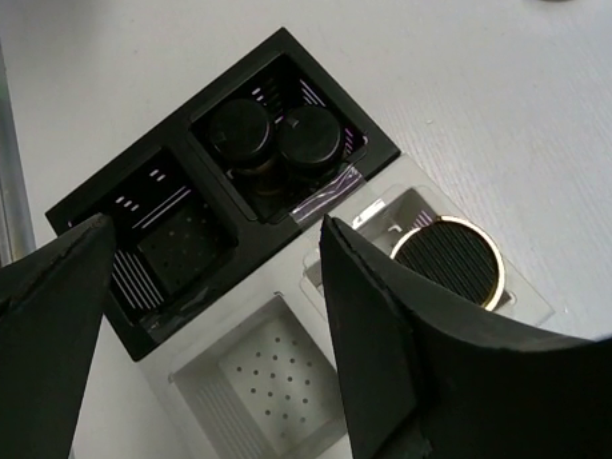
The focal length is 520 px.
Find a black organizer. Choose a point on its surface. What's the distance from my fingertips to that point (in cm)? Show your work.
Where the fingertips would meet: pixel (216, 228), depth ≈ 14.9 cm
Black organizer: pixel (195, 230), depth ≈ 40.7 cm
Forward = object depth − fingertip depth = 40.7 − 14.9 = 25.8 cm
Right of the fingertips ≈ -2.8 cm
Down from the fingertips ≈ 3.0 cm
Straight-line distance = √(forward² + right² + down²) = √(25.8² + (-2.8)² + 3.0²) = 26.1 cm
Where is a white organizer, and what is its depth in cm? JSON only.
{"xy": [236, 415], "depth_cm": 33.3}
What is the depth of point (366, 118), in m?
0.296
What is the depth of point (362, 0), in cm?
46.1
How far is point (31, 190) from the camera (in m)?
0.475
